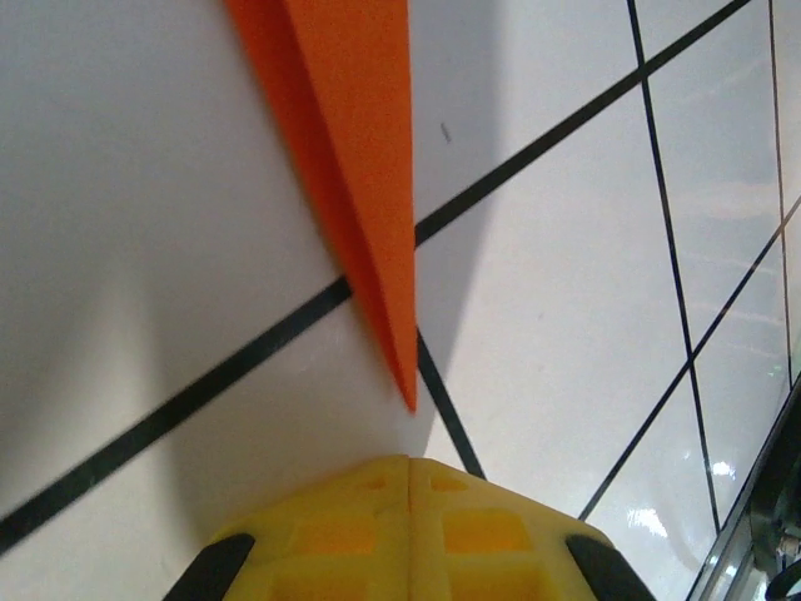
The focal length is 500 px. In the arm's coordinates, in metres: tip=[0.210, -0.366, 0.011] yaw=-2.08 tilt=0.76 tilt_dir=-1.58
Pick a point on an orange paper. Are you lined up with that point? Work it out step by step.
Orange paper: pixel (329, 59)
Where the gripper would land if lowered vertically: (399, 480)
Gap right in the picture ≈ -0.016 m
Gap up in the picture ≈ 0.072 m
Picture right, in the arm's axes = (cos(yaw), sin(yaw)) = (cos(-2.08), sin(-2.08)) = (-0.487, -0.873)
Picture up, in the arm's axes = (-sin(yaw), cos(yaw)) = (0.873, -0.487)
Move = gap right × picture right + gap up × picture up = -0.016 × (-0.487, -0.873) + 0.072 × (0.873, -0.487) = (0.071, -0.021) m
New position = tip + move = (0.210, -0.366) + (0.071, -0.021) = (0.281, -0.387) m
Length of the move = √(0.071² + (-0.021)²) = 0.074 m
Lined up (within 0.02 m)? 0.074 ≥ 0.02, so no
